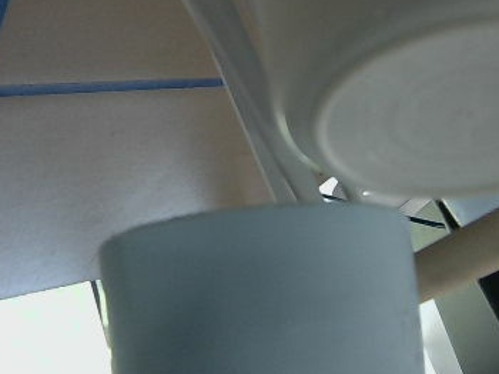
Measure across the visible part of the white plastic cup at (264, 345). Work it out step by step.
Real size ≈ 5.2 cm
Opposite edges: (113, 357), (420, 333)
Size in pixels = √((420 - 113)² + (357 - 333)²) = 308 px
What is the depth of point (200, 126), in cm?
46.8
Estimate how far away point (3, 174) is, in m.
0.429
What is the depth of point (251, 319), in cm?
9.7
